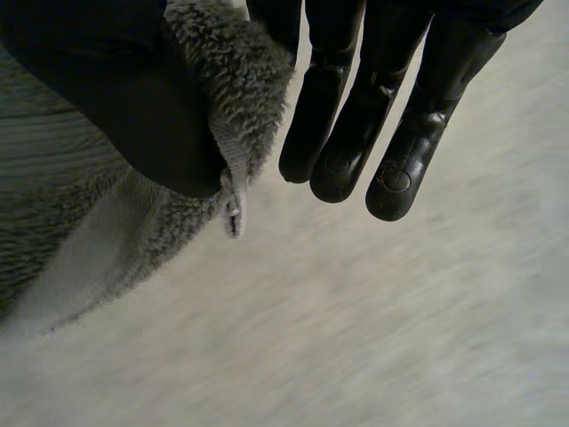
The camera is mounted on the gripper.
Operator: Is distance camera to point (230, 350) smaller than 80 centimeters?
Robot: yep
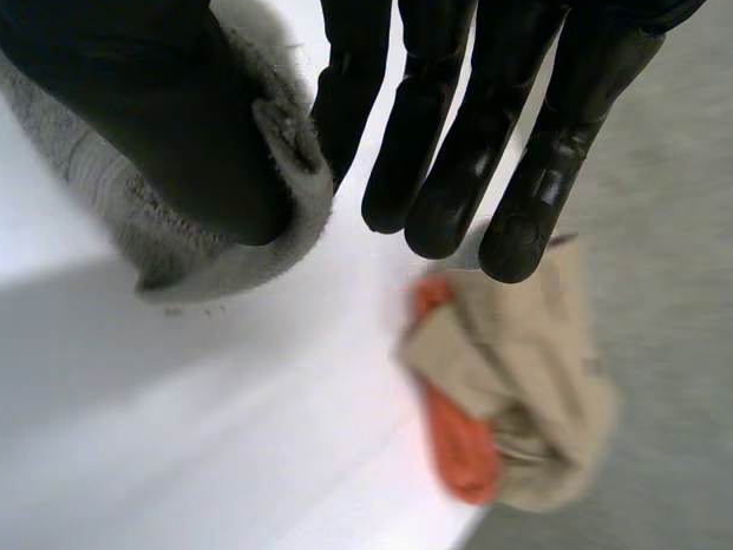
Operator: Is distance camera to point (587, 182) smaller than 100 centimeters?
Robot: yep
